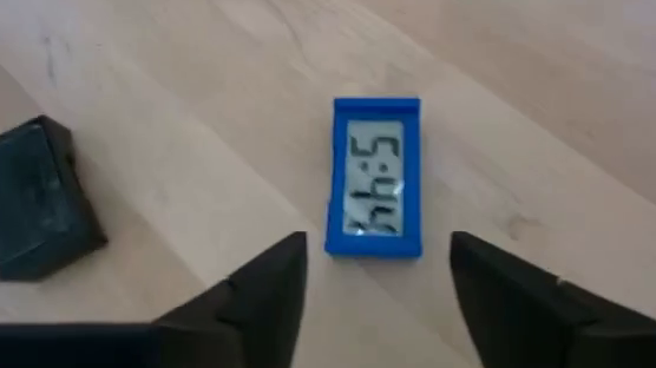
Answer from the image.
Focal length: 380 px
[request] How distant is the blue clock @ (373, 177) from the gripper fingertips? (Unit: cm) A rough figure will do. Format: JSON
[reply] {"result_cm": 4}
[request] Does the TCP fall short of the black block @ (33, 197) after 6.2 centimeters along its heading? Format: JSON
[reply] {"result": false}
